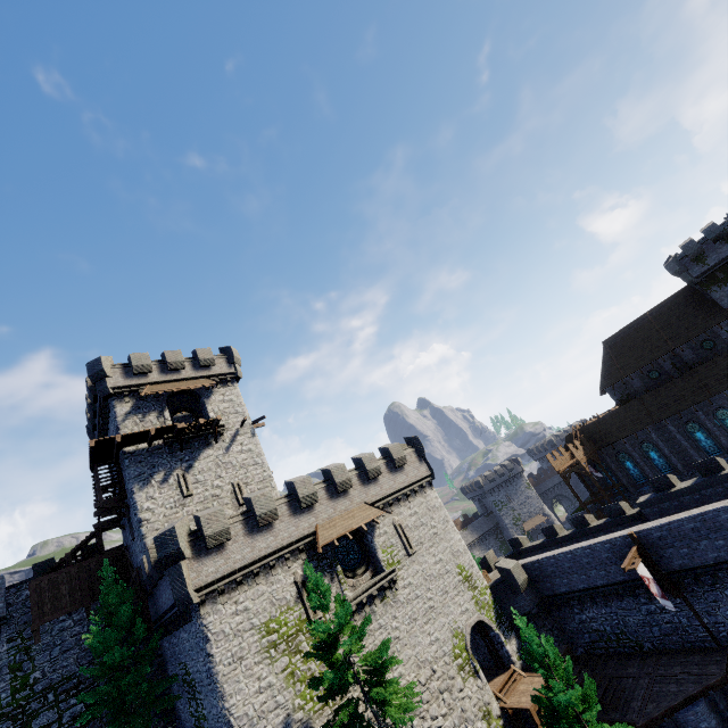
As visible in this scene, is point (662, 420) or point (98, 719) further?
point (662, 420)

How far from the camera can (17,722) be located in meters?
21.8

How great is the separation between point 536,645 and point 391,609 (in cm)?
873

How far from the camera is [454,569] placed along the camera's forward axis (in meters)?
27.6

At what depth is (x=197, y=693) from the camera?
64.2 ft

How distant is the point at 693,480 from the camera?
80.4ft

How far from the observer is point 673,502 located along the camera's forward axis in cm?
2477

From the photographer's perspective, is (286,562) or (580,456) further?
(580,456)

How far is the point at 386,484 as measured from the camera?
28.5 m

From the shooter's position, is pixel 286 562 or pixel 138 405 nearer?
pixel 286 562

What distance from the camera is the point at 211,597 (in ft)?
62.9

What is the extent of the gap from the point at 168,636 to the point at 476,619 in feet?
68.7

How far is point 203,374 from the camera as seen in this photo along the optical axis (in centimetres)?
3206

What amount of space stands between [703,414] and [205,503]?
4983 centimetres

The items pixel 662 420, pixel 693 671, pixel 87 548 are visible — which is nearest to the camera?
pixel 693 671

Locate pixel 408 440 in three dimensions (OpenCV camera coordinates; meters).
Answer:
(4.02, 6.88, 32.59)

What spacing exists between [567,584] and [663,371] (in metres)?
31.0

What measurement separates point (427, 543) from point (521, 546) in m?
12.3

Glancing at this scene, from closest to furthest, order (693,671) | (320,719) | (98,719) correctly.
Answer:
1. (320,719)
2. (693,671)
3. (98,719)

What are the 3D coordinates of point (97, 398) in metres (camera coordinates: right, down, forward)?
(-21.50, 2.80, 29.34)

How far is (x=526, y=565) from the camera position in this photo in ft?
96.2

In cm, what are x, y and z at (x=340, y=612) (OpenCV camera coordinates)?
(-112, 1193, 1747)

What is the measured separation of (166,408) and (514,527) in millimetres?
70103
